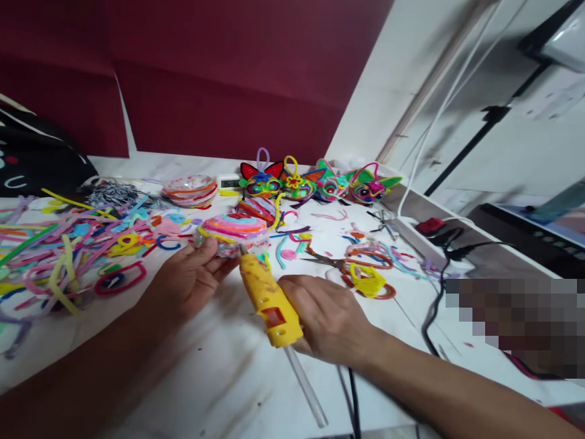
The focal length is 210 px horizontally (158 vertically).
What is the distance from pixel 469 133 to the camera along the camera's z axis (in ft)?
2.204

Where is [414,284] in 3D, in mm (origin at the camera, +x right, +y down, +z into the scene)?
(202, 146, 386)

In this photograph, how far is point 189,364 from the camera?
0.210 meters

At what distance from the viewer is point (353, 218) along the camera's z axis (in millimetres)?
538

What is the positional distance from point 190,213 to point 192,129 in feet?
1.186

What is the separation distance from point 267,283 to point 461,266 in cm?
38.5

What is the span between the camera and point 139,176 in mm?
513

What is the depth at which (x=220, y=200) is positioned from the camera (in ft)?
1.674

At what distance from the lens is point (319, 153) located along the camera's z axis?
64.6 centimetres

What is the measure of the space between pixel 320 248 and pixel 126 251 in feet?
1.085

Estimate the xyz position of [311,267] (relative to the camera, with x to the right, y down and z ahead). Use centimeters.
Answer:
(3.0, 11.0, 36.7)

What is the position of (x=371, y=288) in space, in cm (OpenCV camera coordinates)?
(11.4, 13.4, 33.0)

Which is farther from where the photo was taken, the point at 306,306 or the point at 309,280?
the point at 309,280

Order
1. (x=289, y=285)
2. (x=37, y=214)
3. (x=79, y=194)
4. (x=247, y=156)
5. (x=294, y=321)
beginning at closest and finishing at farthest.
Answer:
(x=294, y=321) → (x=289, y=285) → (x=37, y=214) → (x=79, y=194) → (x=247, y=156)

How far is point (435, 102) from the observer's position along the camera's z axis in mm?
558

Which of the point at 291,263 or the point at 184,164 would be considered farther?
the point at 184,164

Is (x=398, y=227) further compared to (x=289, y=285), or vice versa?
(x=398, y=227)

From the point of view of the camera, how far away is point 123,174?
19.79 inches

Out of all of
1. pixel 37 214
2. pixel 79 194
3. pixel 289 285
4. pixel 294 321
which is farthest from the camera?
pixel 79 194

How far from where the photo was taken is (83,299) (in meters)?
0.227

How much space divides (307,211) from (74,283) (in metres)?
0.454

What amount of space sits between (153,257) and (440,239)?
1.760ft

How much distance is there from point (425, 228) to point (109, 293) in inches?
22.40
